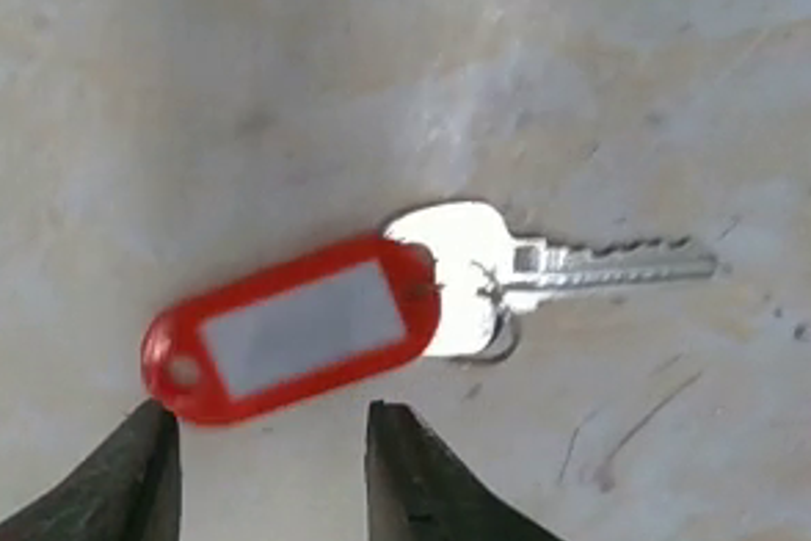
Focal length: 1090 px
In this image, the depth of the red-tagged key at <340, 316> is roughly 17 cm.
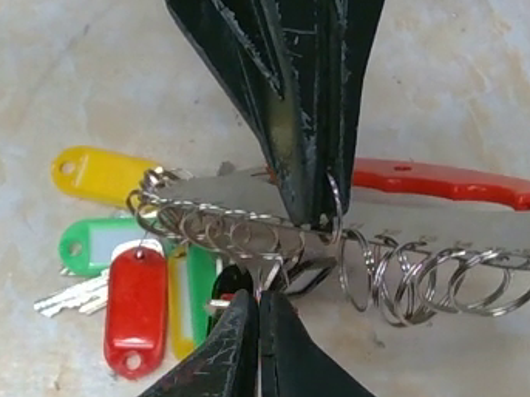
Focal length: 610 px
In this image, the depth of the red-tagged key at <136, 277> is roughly 23 cm.
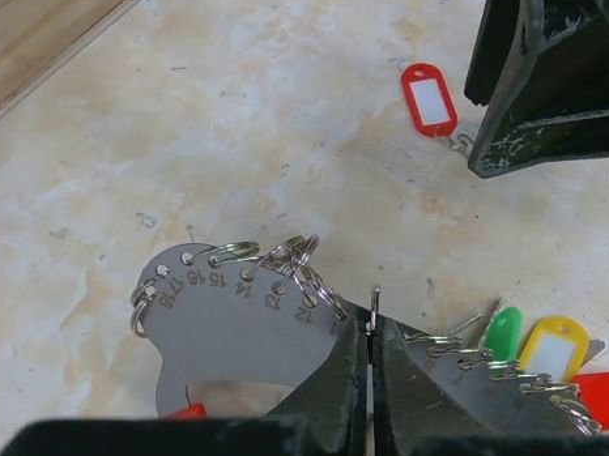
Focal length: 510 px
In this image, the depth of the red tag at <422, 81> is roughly 27 cm.
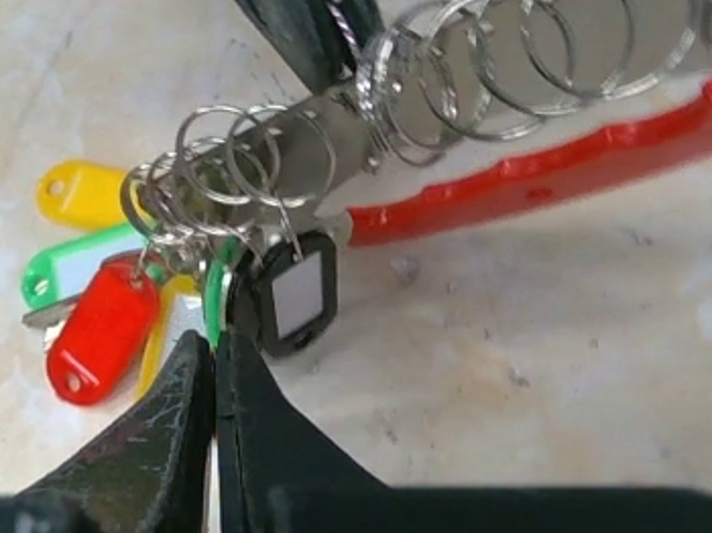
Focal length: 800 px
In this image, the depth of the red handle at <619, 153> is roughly 16 cm.
